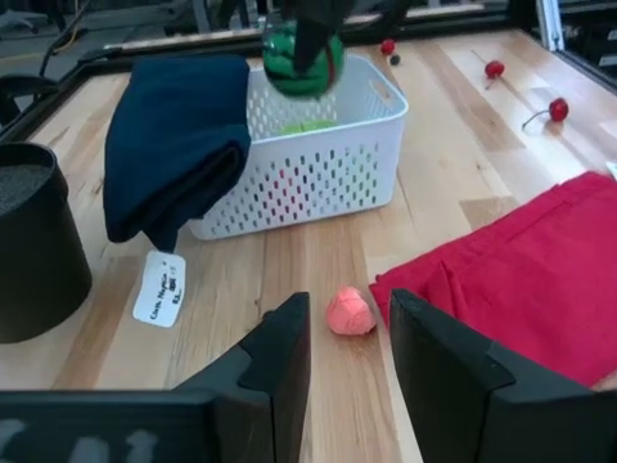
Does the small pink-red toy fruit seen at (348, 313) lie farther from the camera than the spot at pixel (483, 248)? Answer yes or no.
no
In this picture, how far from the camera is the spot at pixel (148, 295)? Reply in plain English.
Somewhere near 29.0 cm.
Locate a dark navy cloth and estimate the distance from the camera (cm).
(179, 142), 28.0 cm
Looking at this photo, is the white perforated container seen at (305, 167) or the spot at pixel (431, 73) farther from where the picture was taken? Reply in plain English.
The spot at pixel (431, 73).
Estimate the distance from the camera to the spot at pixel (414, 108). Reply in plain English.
It's roughly 50.0 cm from the lens.
